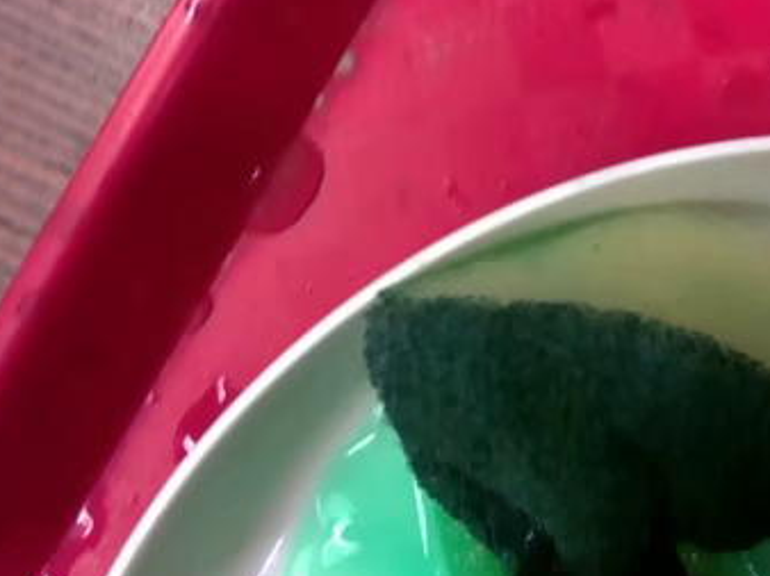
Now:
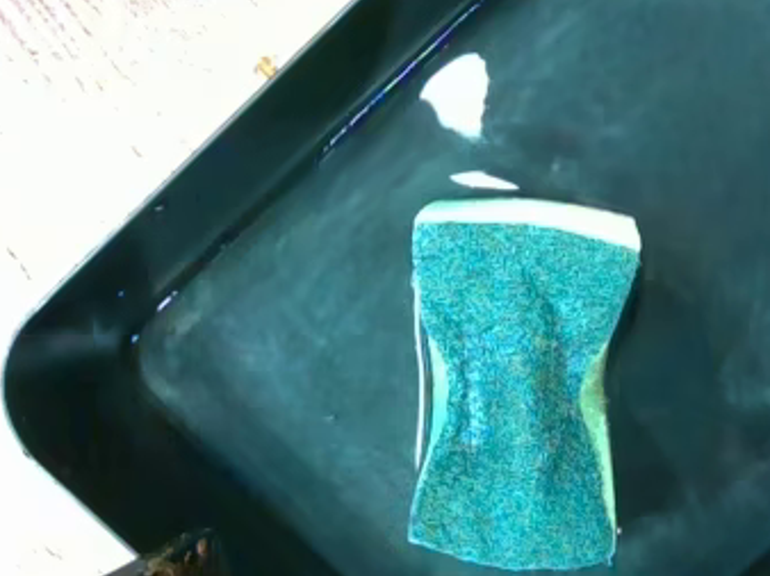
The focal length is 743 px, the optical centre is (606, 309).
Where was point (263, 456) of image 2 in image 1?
out of view
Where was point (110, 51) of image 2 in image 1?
out of view
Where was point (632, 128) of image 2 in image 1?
out of view
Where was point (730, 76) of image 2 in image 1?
out of view
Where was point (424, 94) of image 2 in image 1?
out of view
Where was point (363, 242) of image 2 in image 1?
out of view
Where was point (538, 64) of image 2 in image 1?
out of view
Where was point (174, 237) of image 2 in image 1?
out of view
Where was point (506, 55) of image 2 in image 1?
out of view
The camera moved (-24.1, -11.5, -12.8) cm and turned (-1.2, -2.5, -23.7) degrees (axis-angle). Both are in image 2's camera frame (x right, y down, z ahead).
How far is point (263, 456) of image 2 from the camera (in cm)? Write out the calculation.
Match in image 1: out of view, so can't triangulate
Estimated depth ~ 21.0 cm
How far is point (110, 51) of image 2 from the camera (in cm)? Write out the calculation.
Match in image 1: out of view, so can't triangulate
Estimated depth ~ 19.7 cm
